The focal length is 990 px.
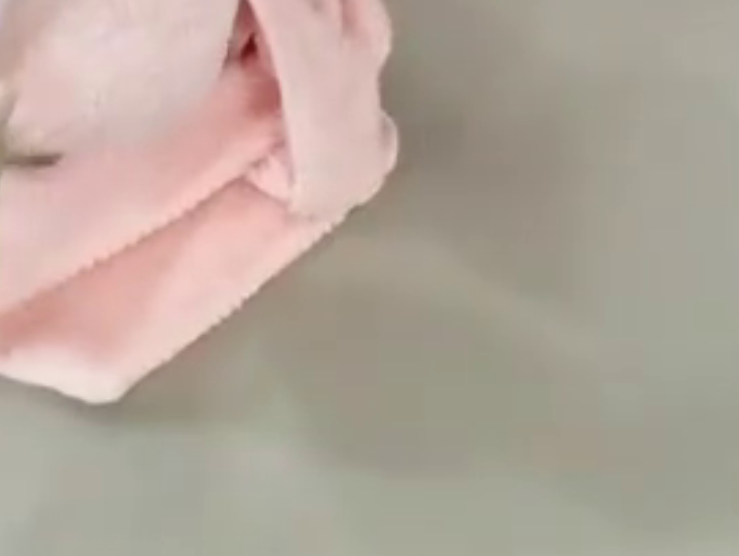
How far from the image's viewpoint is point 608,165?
1.844 feet

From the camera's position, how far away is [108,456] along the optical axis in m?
0.57

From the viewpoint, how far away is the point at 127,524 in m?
0.55

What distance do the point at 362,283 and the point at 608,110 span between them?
17.8cm

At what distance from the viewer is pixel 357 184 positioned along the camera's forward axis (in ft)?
1.82

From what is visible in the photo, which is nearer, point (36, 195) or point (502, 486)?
point (502, 486)

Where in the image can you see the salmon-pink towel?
(198,72)

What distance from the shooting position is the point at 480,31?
600 mm

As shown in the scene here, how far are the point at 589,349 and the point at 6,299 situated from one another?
35.7 cm

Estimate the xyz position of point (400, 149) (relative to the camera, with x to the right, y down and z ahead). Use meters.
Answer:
(0.019, -0.077, 0.588)

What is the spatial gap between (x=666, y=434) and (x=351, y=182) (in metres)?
0.22

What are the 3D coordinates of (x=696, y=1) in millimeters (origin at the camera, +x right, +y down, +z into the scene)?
(203, -175, 581)

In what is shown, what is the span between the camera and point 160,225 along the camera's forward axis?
58.9 cm

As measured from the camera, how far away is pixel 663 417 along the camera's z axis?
1.703 ft

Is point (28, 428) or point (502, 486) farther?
point (28, 428)

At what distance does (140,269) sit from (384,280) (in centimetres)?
15.0

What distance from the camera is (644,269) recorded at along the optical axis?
54.2 centimetres
